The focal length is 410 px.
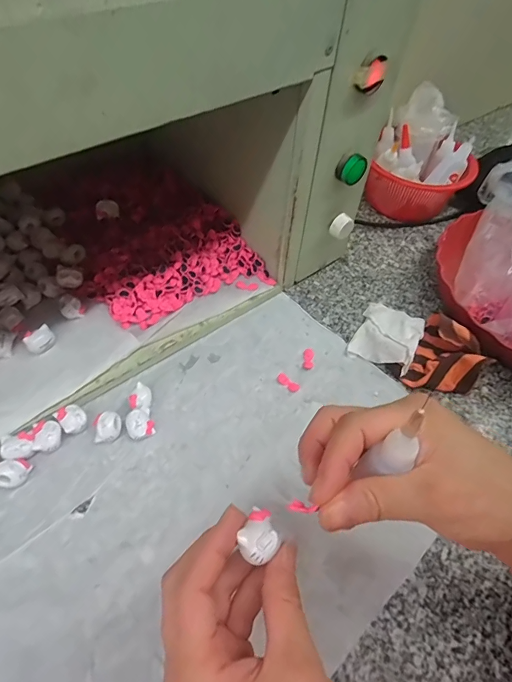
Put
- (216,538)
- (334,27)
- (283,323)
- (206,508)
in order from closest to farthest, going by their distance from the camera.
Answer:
1. (216,538)
2. (334,27)
3. (206,508)
4. (283,323)

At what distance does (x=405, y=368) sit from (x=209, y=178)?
32.0 cm

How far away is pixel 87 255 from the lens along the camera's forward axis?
456 mm

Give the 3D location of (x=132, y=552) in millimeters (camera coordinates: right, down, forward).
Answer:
(-95, 163, 316)

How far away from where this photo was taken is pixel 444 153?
1.880 feet

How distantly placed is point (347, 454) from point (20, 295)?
0.36 m

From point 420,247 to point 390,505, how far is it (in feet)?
1.46

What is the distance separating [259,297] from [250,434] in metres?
0.16

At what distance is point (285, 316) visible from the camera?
0.46 meters

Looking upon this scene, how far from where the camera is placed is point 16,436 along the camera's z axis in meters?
0.34

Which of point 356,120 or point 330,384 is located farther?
point 330,384

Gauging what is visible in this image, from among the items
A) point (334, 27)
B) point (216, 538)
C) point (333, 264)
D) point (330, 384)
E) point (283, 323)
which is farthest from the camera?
point (333, 264)

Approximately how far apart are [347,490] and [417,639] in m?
0.18

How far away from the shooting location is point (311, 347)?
438 mm

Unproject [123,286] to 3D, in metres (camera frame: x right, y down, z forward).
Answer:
(-0.138, -0.057, 0.428)

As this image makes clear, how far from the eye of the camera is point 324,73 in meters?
0.30

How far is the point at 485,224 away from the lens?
0.50 meters

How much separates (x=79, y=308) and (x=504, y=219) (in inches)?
19.53

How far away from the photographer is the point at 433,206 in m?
0.55

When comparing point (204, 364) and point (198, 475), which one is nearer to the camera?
point (198, 475)

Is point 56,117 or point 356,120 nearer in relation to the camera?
point 56,117

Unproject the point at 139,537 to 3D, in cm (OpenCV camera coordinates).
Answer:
(-9.2, 15.5, 32.3)

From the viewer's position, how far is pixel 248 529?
21.2 centimetres
